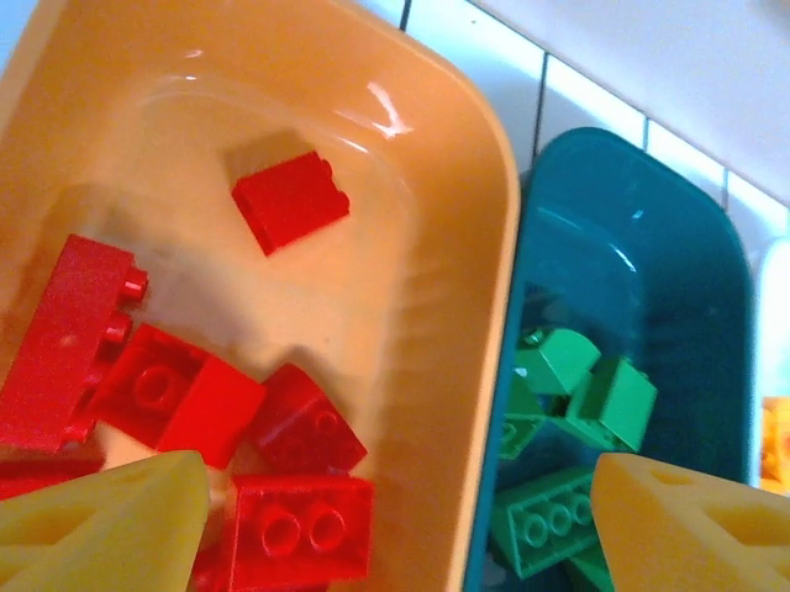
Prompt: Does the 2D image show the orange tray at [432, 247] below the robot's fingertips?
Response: No.

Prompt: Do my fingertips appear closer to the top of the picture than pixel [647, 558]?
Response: Yes.

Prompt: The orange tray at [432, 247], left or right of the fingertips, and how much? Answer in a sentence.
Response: Lining my fingers up with the orange tray at [432, 247] takes a sideways move of 1.6 centimetres right.

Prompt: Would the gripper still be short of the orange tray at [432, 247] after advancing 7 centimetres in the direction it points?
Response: yes

